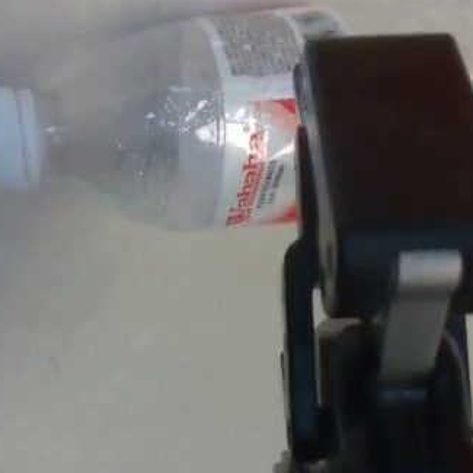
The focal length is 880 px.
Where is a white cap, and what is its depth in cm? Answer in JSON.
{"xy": [12, 143], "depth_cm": 27.4}
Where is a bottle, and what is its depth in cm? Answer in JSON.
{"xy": [179, 121], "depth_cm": 27.2}
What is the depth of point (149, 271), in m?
0.380
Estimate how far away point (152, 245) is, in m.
0.371
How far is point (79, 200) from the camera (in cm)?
34.6
